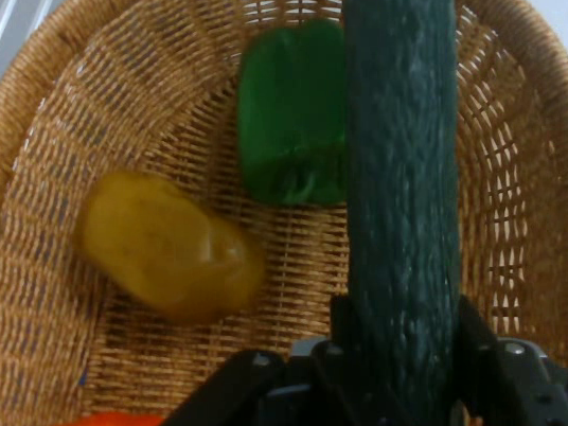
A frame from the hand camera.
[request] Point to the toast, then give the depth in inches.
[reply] I can't spot any toast.
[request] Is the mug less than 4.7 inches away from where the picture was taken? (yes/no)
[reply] I don't see a mug.
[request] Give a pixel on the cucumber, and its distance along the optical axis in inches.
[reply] (402, 172), 5.8 inches
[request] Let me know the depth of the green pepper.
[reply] Roughly 11.1 inches.
